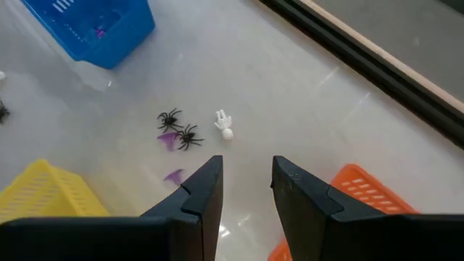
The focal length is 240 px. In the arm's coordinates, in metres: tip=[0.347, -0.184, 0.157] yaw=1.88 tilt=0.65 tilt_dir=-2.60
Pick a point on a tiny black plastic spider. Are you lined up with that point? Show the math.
Tiny black plastic spider: at (170, 119)
Spot straight below the gripper: (265, 184)
Offset right in the picture ≈ -0.113 m
Offset up in the picture ≈ 0.077 m
Picture right, in the arm's axes = (cos(yaw), sin(yaw)) = (cos(1.88), sin(1.88)) = (-0.304, 0.953)
Picture up, in the arm's axes = (-sin(yaw), cos(yaw)) = (-0.953, -0.304)
Move = offset right × picture right + offset up × picture up = -0.113 × (-0.304, 0.953) + 0.077 × (-0.953, -0.304) = (-0.039, -0.131) m
Target = tip + move = (0.347, -0.184) + (-0.039, -0.131) = (0.308, -0.315) m
Length of the move = √((-0.039)² + (-0.131)²) = 0.137 m
Lined up (within 0.02 m)? 0.137 ≥ 0.02, so no
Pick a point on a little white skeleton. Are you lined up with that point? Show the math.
Little white skeleton: at (222, 124)
Spot straight below the gripper: (265, 184)
Offset right in the picture ≈ -0.046 m
Offset up in the picture ≈ 0.067 m
Picture right, in the arm's axes = (cos(yaw), sin(yaw)) = (cos(1.88), sin(1.88)) = (-0.304, 0.953)
Picture up, in the arm's axes = (-sin(yaw), cos(yaw)) = (-0.953, -0.304)
Move = offset right × picture right + offset up × picture up = -0.046 × (-0.304, 0.953) + 0.067 × (-0.953, -0.304) = (-0.050, -0.064) m
Target = tip + move = (0.347, -0.184) + (-0.050, -0.064) = (0.297, -0.248) m
Length of the move = √((-0.050)² + (-0.064)²) = 0.081 m
Lined up (within 0.02 m)? 0.081 ≥ 0.02, so no
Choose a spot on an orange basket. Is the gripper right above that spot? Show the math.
Orange basket: at (353, 181)
Spot straight below the gripper: (265, 184)
Offset right in the picture ≈ 0.082 m
Offset up in the picture ≈ 0.001 m
Picture right, in the arm's axes = (cos(yaw), sin(yaw)) = (cos(1.88), sin(1.88)) = (-0.304, 0.953)
Picture up, in the arm's axes = (-sin(yaw), cos(yaw)) = (-0.953, -0.304)
Move = offset right × picture right + offset up × picture up = 0.082 × (-0.304, 0.953) + 0.001 × (-0.953, -0.304) = (-0.026, 0.078) m
Target = tip + move = (0.347, -0.184) + (-0.026, 0.078) = (0.321, -0.106) m
Length of the move = √((-0.026)² + 0.078²) = 0.082 m
Lined up (within 0.02 m)? 0.082 ≥ 0.02, so no
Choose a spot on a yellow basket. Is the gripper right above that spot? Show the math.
Yellow basket: at (48, 192)
Spot straight below the gripper: (265, 184)
Offset right in the picture ≈ -0.245 m
Offset up in the picture ≈ -0.010 m
Picture right, in the arm's axes = (cos(yaw), sin(yaw)) = (cos(1.88), sin(1.88)) = (-0.304, 0.953)
Picture up, in the arm's axes = (-sin(yaw), cos(yaw)) = (-0.953, -0.304)
Move = offset right × picture right + offset up × picture up = -0.245 × (-0.304, 0.953) + (-0.010) × (-0.953, -0.304) = (0.084, -0.230) m
Target = tip + move = (0.347, -0.184) + (0.084, -0.230) = (0.431, -0.414) m
Length of the move = √(0.084² + (-0.230)²) = 0.245 m
Lined up (within 0.02 m)? 0.245 ≥ 0.02, so no
